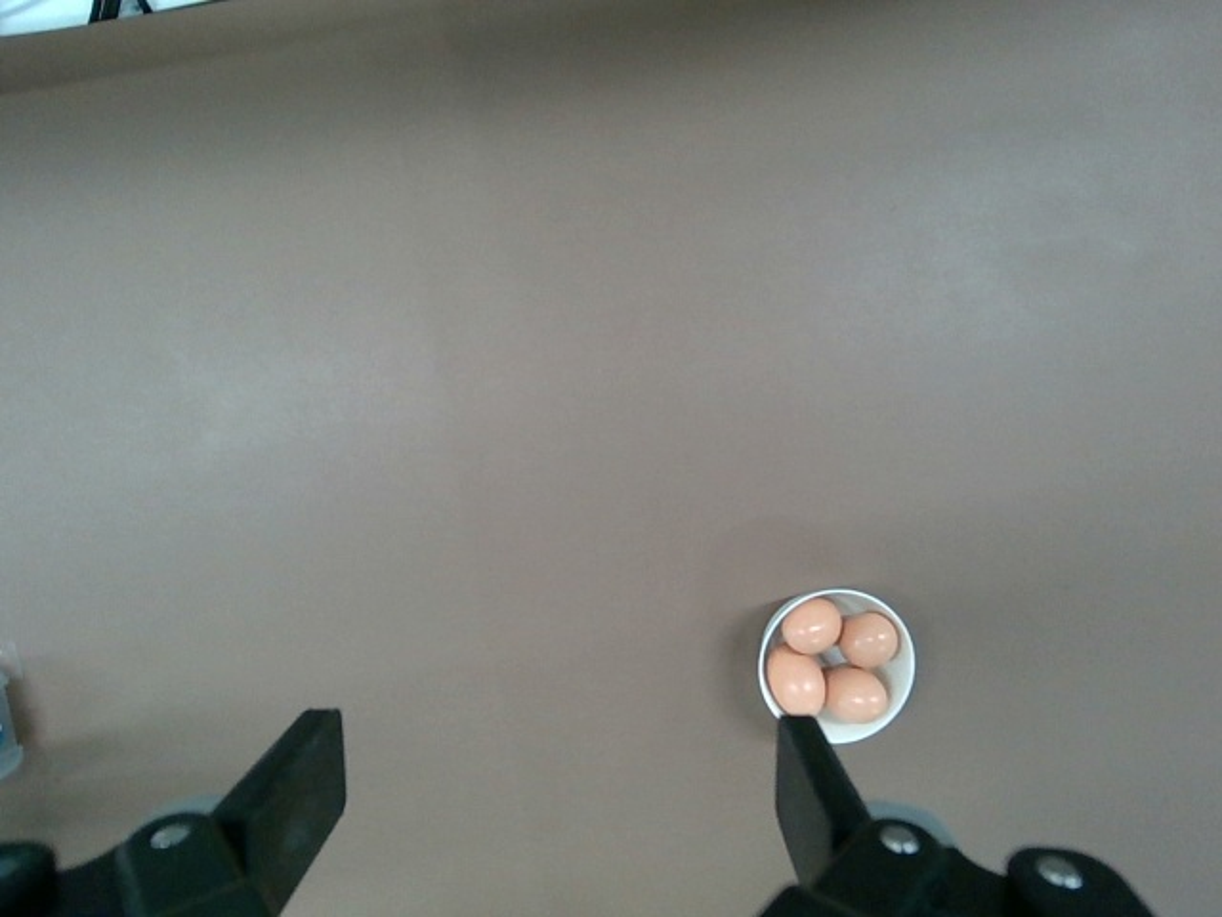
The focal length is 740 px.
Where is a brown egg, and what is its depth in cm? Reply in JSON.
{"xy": [860, 698], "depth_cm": 54.7}
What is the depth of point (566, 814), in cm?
60.2
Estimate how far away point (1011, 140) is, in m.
0.58
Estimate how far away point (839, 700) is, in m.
0.55
